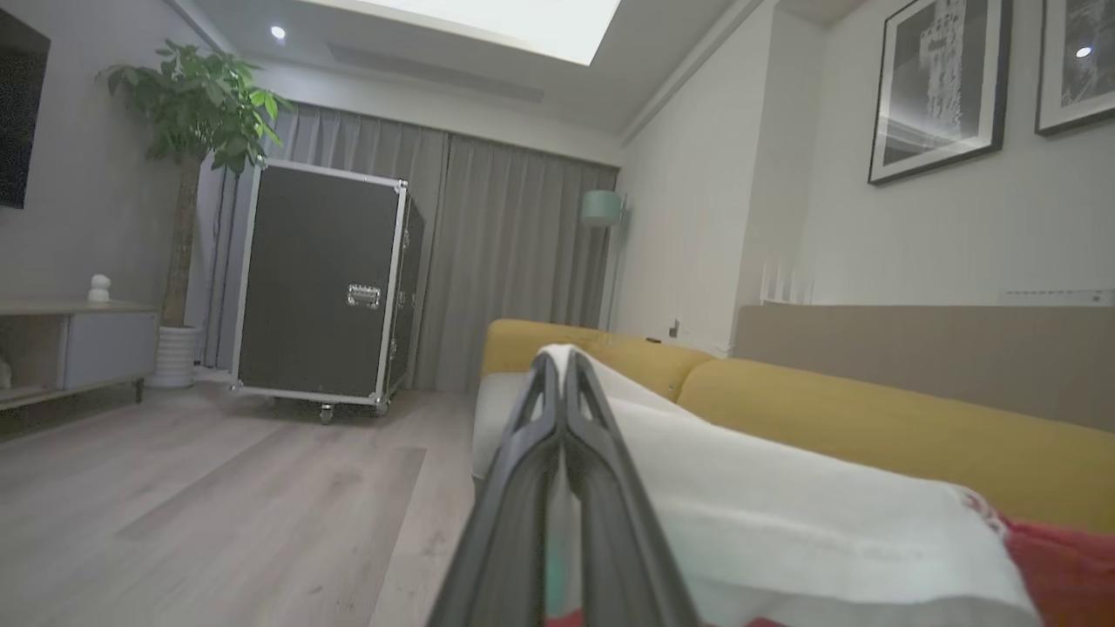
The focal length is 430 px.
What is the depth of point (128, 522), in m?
1.10
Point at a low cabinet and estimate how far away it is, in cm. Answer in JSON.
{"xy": [78, 344], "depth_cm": 161.5}
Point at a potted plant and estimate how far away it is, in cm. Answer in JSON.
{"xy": [196, 96], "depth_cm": 212.9}
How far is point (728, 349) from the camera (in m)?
1.75
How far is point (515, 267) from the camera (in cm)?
339.9
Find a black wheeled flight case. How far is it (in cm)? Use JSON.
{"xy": [323, 288], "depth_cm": 209.9}
